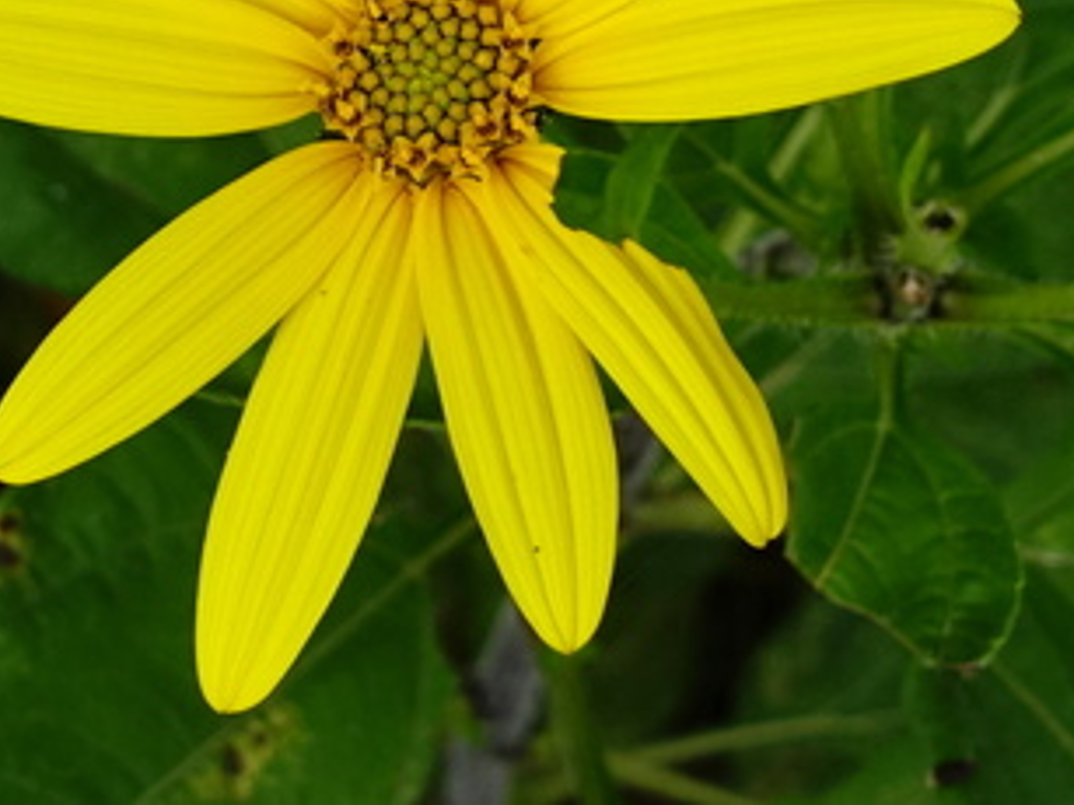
dist point column 82, row 89 to the helianthus tuberosus flower at column 386, row 71: 0.9 in.
distance camera to the flower petal ray at column 309, row 460: 9.9 in.
point column 117, row 390 depth value: 9.8 in.
the helianthus tuberosus flower at column 386, row 71 range from camera: 10.4 in.
